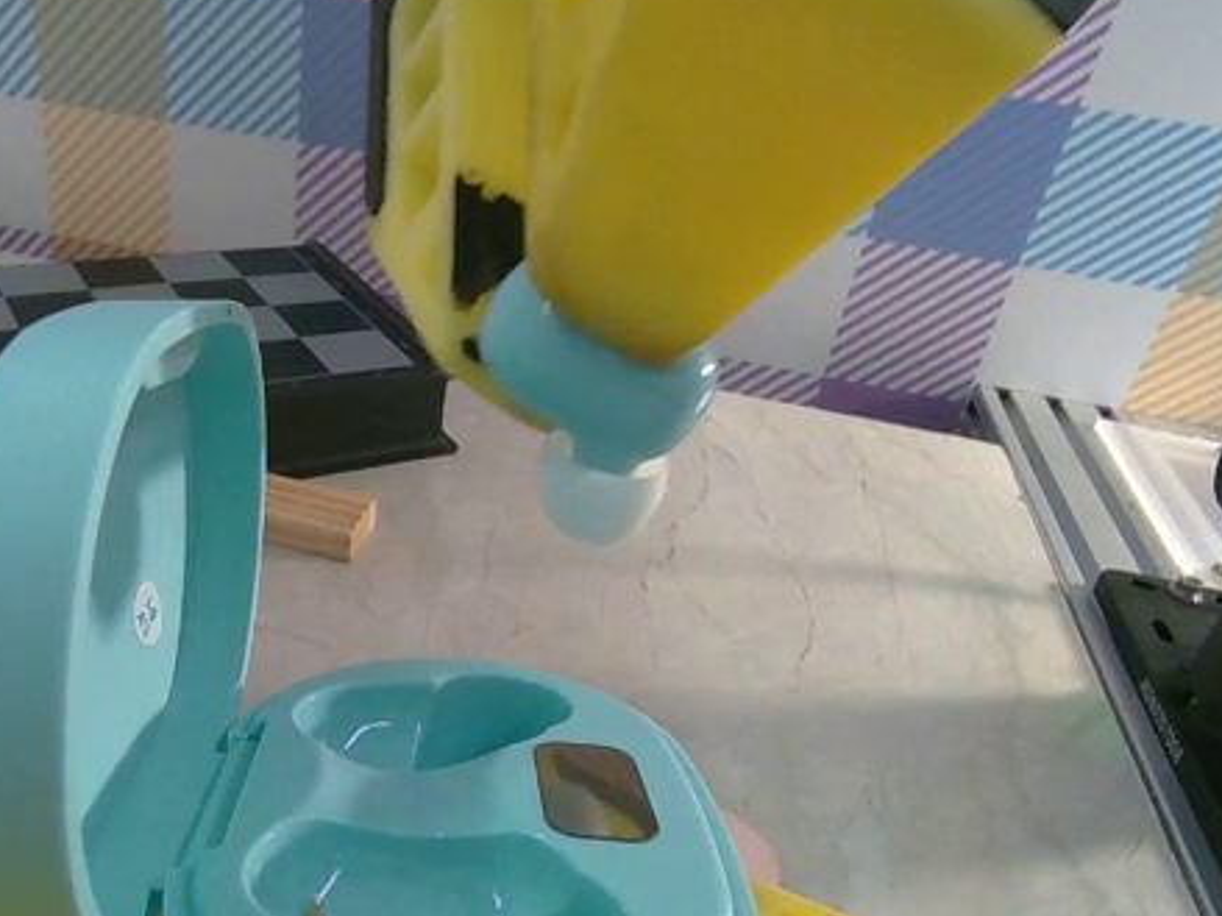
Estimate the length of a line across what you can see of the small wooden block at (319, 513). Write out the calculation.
Actual size ≈ 2.8 cm
Endpoints: (310, 553), (325, 488)
Size in the image = √((325 − 310)² + (553 − 488)²) = 67 px
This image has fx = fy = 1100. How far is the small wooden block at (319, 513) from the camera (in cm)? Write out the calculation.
Distance = focal length × actual size ÷ size in the image = 1100 × 2.8 ÷ 67 = 46.0 cm
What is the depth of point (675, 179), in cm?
8.1
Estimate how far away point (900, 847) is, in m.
0.34
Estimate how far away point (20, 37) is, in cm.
69.0
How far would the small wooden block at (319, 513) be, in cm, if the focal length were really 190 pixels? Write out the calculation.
Distance = focal length × actual size ÷ size in the image = 190 × 2.8 ÷ 67 = 7.9 cm
